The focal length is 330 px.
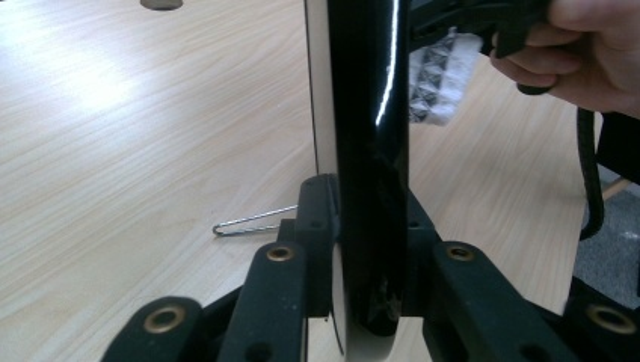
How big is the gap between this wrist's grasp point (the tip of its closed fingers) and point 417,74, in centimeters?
10.4

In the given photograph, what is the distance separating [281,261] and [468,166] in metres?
0.28

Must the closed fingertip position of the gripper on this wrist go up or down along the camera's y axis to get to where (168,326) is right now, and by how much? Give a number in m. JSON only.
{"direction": "down", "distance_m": 0.017}

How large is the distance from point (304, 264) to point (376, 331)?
0.97 inches

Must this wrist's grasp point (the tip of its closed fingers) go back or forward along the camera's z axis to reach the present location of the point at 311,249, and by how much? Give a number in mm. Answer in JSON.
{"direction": "back", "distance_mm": 35}

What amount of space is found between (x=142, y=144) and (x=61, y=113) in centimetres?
7.6

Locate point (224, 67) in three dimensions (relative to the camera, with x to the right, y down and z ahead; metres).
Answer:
(-0.100, -0.119, 0.339)

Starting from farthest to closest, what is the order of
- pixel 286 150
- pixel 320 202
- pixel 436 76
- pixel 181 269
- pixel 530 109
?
pixel 530 109, pixel 286 150, pixel 181 269, pixel 436 76, pixel 320 202

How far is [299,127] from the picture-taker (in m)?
0.30

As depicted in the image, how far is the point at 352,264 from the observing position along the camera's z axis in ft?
0.23

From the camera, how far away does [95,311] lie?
0.18m

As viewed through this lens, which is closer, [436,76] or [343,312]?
[343,312]

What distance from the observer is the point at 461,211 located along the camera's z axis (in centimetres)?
26.8

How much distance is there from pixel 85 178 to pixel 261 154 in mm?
127

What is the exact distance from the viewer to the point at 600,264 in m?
1.01

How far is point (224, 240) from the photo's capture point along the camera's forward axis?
0.22 meters

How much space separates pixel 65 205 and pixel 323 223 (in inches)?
8.57

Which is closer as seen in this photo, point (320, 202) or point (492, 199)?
point (320, 202)

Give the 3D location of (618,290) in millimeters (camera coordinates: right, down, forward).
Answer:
(879, 322, 961)

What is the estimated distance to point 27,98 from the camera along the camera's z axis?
270 mm

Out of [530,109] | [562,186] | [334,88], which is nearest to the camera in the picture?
[334,88]

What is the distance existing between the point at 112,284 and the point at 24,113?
0.18m

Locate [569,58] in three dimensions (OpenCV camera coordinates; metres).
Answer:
(0.155, -0.077, 0.203)

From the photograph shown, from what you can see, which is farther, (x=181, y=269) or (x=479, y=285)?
(x=181, y=269)

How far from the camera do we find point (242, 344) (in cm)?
5.0

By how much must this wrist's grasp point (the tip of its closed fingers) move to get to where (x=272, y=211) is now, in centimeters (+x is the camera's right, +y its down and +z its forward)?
(-4.5, 1.5, 12.6)

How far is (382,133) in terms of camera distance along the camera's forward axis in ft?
0.21
